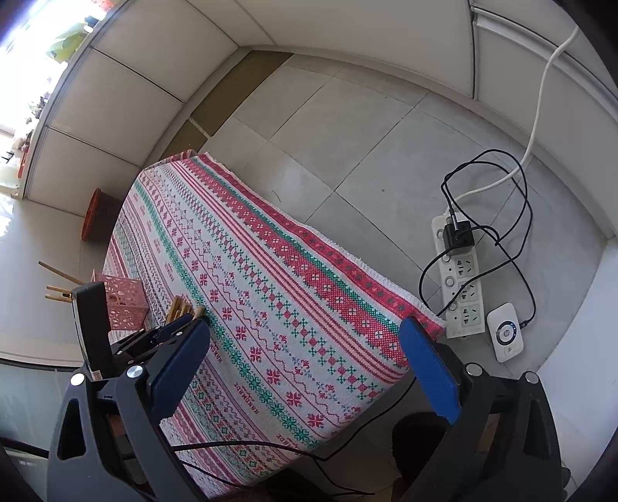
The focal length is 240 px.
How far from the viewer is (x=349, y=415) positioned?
0.529 feet

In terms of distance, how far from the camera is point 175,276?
300 mm

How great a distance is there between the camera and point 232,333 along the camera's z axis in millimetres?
233

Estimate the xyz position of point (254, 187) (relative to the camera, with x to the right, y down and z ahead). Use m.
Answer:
(-0.137, -0.184, 0.620)

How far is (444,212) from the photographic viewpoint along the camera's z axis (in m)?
0.382

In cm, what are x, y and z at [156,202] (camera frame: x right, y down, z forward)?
(-28.6, -10.3, 38.8)

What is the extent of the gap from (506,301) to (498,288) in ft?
0.100

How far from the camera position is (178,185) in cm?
34.7

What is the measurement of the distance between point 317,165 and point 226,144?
1.334 feet

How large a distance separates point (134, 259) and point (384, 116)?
0.641m

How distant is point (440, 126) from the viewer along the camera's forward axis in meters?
0.406

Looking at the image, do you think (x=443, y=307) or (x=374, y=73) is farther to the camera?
(x=374, y=73)

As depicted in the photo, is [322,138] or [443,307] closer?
[443,307]

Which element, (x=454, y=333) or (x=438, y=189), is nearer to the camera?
(x=454, y=333)

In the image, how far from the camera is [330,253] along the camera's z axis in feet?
0.714

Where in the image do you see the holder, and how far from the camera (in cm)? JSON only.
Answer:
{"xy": [126, 301], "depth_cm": 29.8}

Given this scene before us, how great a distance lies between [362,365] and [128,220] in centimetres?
55.6

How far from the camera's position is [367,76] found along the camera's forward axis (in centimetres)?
52.1

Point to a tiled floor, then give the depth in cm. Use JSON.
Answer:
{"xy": [348, 135], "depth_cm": 51.1}

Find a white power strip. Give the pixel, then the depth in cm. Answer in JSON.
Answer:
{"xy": [462, 278], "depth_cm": 32.6}
